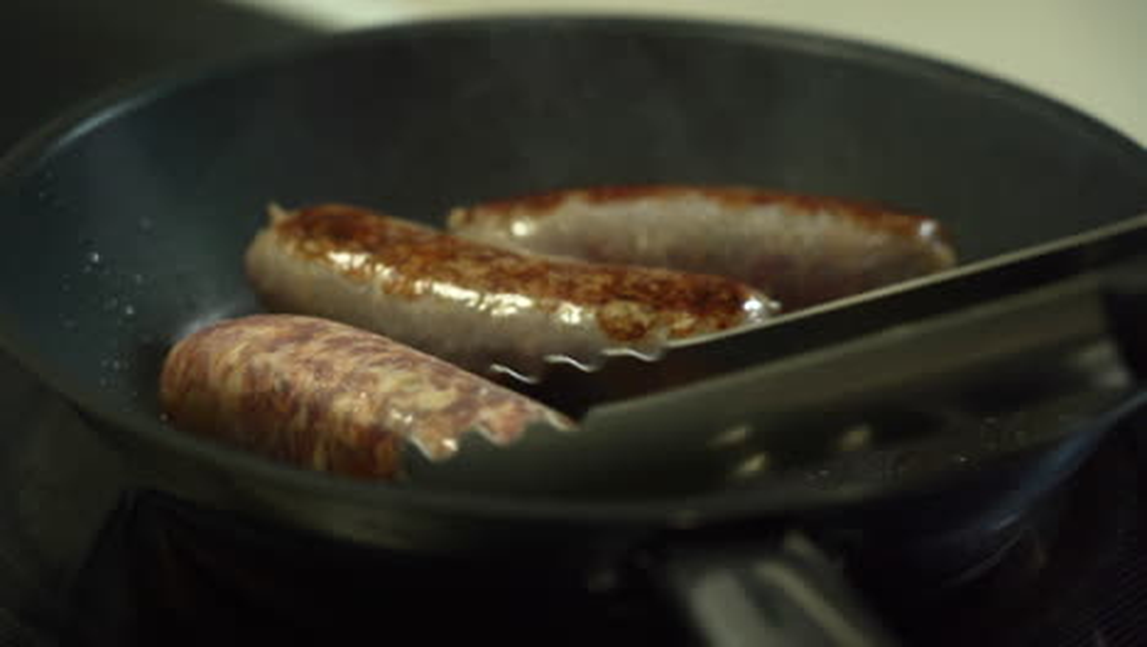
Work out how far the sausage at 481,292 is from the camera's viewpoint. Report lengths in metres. 0.411
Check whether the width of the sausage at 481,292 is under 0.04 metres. yes
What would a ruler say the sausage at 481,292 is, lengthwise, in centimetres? 11.8
